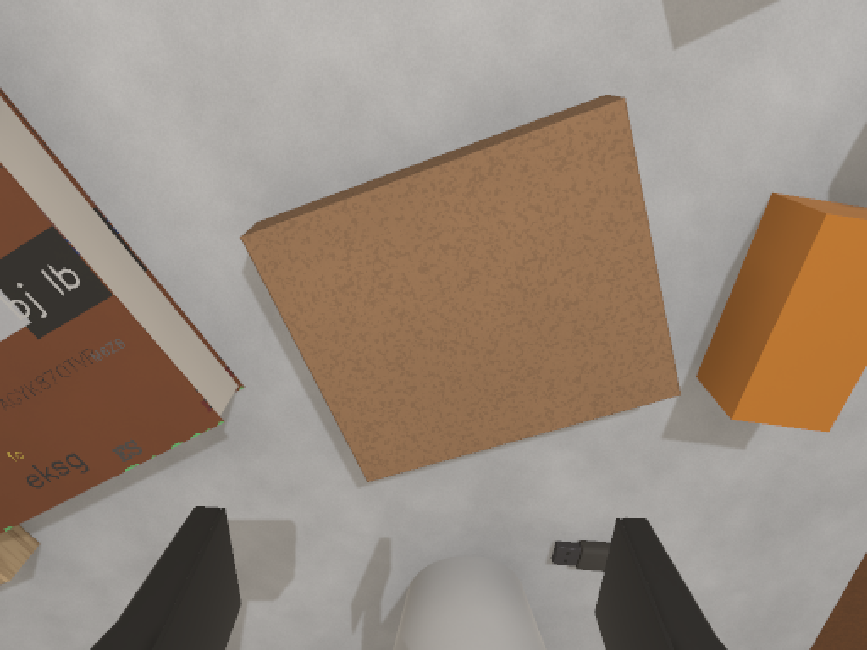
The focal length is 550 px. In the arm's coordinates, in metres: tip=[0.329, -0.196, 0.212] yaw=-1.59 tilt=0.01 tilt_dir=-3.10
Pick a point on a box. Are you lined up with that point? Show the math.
Box: pixel (478, 291)
Going straight down, the gripper lands at: (428, 287)
Gap right in the image ≈ 0.018 m
Gap up in the image ≈ -0.001 m
Image right, in the arm's axes = (cos(yaw), sin(yaw)) = (cos(-1.59), sin(-1.59)) = (-0.019, -1.000)
Image up, in the arm's axes = (-sin(yaw), cos(yaw)) = (1.000, -0.019)
Move = gap right × image right + gap up × image up = 0.018 × (-0.019, -1.000) + (-0.001) × (1.000, -0.019) = (-0.001, -0.018) m
Target = tip + move = (0.329, -0.196) + (-0.001, -0.018) = (0.328, -0.214) m
Length of the move = √((-0.001)² + (-0.018)²) = 0.018 m
Lined up (within 0.02 m)? 0.018 < 0.02, so yes
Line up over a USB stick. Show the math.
USB stick: pixel (581, 554)
Going straight down, the gripper lands at: (428, 287)
Gap right in the image ≈ 0.079 m
Gap up in the image ≈ -0.145 m
Image right, in the arm's axes = (cos(yaw), sin(yaw)) = (cos(-1.59), sin(-1.59)) = (-0.019, -1.000)
Image up, in the arm's axes = (-sin(yaw), cos(yaw)) = (1.000, -0.019)
Move = gap right × image right + gap up × image up = 0.079 × (-0.019, -1.000) + (-0.145) × (1.000, -0.019) = (-0.147, -0.076) m
Target = tip + move = (0.329, -0.196) + (-0.147, -0.076) = (0.182, -0.272) m
Length of the move = √((-0.147)² + (-0.076)²) = 0.165 m
Lined up before the move (within 0.02 m)? 0.165 ≥ 0.02, so no
